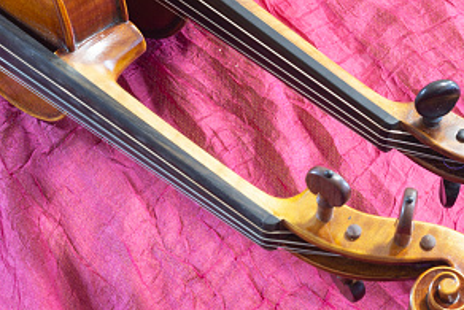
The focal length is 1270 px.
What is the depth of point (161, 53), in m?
0.726
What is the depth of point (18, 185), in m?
0.674
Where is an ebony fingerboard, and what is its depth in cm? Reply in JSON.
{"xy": [54, 78], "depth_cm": 60.5}
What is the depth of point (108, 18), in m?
0.624
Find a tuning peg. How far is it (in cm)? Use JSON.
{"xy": [406, 218], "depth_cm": 53.8}
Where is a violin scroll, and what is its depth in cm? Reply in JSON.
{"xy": [404, 256], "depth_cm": 54.8}
